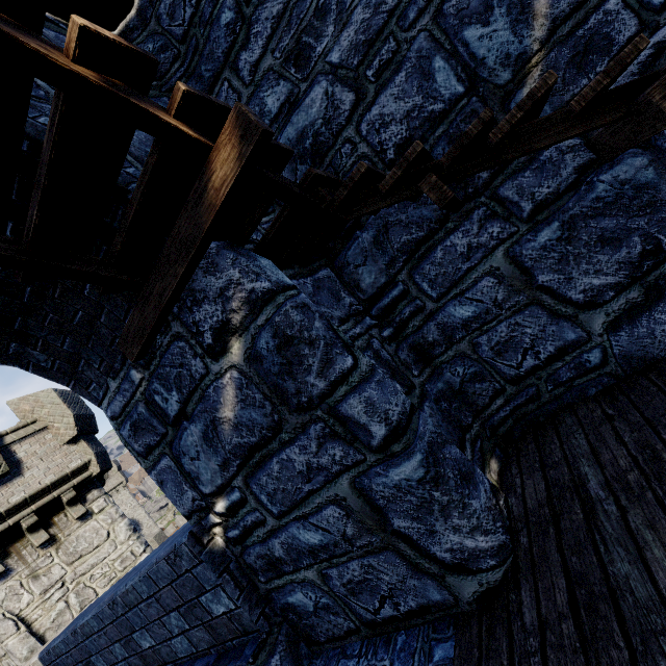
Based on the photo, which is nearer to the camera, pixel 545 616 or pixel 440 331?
pixel 545 616

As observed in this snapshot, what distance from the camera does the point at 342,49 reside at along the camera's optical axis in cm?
288

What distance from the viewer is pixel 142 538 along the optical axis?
10.9m

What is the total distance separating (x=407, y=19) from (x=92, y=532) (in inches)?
546

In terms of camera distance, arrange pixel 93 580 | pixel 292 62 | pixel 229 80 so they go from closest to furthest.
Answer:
pixel 292 62 < pixel 229 80 < pixel 93 580

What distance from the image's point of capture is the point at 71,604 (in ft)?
29.4

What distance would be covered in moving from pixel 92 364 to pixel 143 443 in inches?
32.4

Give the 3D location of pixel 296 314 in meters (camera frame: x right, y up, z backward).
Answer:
(-0.23, 0.11, -2.06)

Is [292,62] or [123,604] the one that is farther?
[123,604]

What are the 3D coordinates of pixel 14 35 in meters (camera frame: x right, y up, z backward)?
(-1.10, 1.02, -1.14)

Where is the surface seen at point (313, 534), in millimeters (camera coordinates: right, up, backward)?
(-140, -1466, -2424)

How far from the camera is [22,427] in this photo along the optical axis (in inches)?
408

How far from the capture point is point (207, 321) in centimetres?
224

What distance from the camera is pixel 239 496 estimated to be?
2648 millimetres

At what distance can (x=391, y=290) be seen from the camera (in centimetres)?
329

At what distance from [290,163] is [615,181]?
2.72 metres

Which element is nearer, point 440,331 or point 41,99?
point 41,99

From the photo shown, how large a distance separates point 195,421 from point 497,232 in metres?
2.92

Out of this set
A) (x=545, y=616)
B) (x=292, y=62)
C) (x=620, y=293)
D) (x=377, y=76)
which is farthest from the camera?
(x=292, y=62)

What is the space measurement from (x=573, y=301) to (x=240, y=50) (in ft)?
12.6

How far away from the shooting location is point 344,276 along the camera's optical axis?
3342 mm

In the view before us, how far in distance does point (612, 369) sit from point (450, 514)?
1.98 meters

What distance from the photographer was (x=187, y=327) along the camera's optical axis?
234cm
